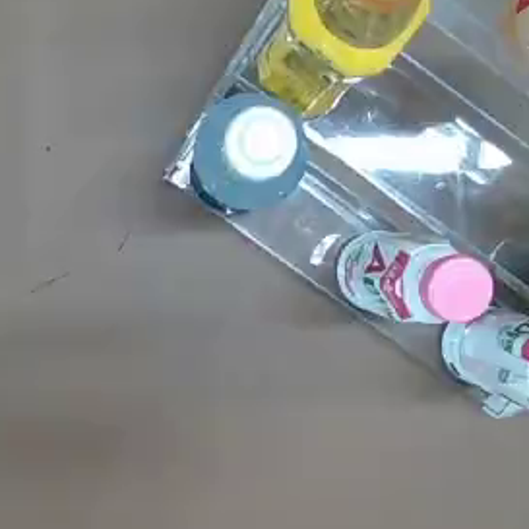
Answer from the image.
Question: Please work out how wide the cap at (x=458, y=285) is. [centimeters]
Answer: 4.3

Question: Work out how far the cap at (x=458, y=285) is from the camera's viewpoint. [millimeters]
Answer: 440

